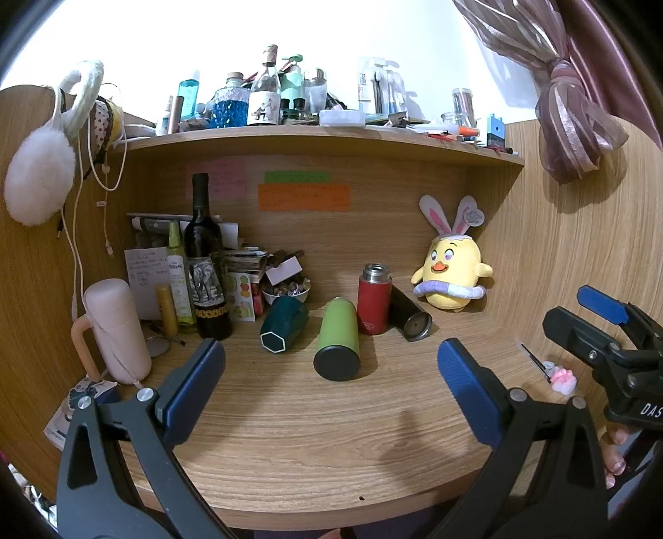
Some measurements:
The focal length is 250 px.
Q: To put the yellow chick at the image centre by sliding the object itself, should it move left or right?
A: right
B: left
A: B
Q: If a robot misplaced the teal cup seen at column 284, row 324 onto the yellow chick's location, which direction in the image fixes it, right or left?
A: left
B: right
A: A
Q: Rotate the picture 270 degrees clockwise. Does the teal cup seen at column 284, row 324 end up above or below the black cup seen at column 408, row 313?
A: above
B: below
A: B
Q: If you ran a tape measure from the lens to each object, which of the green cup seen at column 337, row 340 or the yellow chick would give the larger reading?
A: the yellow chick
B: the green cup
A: A
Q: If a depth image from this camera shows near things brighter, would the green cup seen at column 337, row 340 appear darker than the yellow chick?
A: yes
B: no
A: B
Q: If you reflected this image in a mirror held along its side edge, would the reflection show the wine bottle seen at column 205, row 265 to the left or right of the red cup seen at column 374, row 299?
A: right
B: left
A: A
